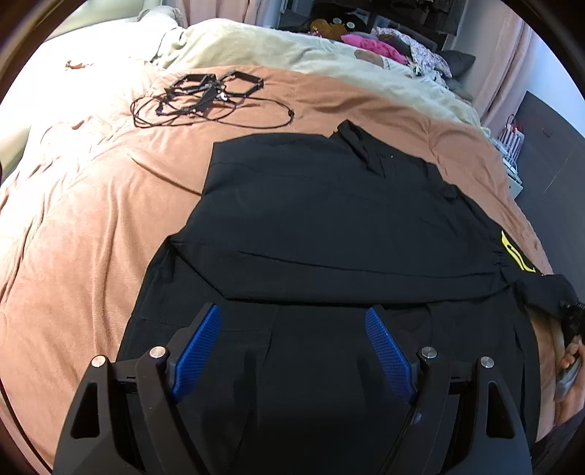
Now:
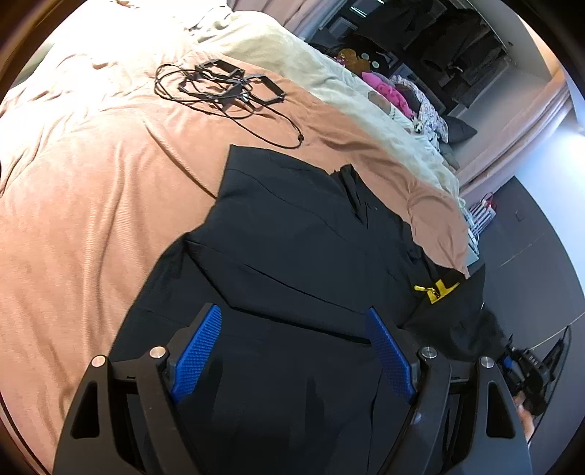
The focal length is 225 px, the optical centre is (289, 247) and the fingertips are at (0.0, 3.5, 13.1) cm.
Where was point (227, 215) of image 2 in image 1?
[212, 207]
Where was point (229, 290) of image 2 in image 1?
[222, 281]
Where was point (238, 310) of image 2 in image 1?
[236, 300]
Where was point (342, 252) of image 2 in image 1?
[354, 210]
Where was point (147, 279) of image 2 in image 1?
[140, 289]
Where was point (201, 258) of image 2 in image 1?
[189, 256]
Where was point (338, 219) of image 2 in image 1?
[344, 178]
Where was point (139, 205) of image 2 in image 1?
[133, 227]
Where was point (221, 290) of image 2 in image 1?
[213, 283]
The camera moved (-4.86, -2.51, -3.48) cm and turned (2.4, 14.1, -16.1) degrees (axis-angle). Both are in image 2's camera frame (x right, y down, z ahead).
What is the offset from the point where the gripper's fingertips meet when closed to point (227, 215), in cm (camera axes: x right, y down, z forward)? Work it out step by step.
In image 1: (212, 207)
Lens distortion: small
Corrected for the turn = (212, 207) rotated by (-2.4, -14.1, 16.1) degrees = (160, 182)
Parallax in x = 160 - 227 = -67 px
Pixels from centre = 160 - 289 = -129 px
Depth = (focal length * move right - pixels from centre * move ahead) / parallax = (225 * (-4.86) - (-129) * (-3.48)) / (-67) = (-1093.5 - 448.92) / (-67) = -1542.42 / (-67) = 23.0 cm
Right of the camera ≈ -6.5 cm
Down from the camera ≈ -3.4 cm
Offset = (right, down, depth) - fingertips = (-6.5, -3.4, 23.0) - (0.0, 3.5, 13.1) = (-6.5, -6.9, 9.9) cm
Is that point where the fingertips would close? no
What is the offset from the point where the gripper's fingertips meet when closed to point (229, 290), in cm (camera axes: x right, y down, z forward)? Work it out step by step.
In image 1: (222, 281)
Lens distortion: small
Corrected for the turn = (222, 281) rotated by (-2.4, -14.1, 16.1) degrees = (146, 264)
Parallax in x = 146 - 229 = -83 px
Pixels from centre = 146 - 289 = -143 px
Depth = (focal length * move right - pixels from centre * move ahead) / parallax = (225 * (-4.86) - (-143) * (-3.48)) / (-83) = (-1093.5 - 497.64) / (-83) = -1591.14 / (-83) = 19.2 cm
Right of the camera ≈ -5.3 cm
Down from the camera ≈ 3.8 cm
Offset = (right, down, depth) - fingertips = (-5.3, 3.8, 19.2) - (0.0, 3.5, 13.1) = (-5.3, 0.3, 6.1) cm
Is that point where the fingertips would close? no
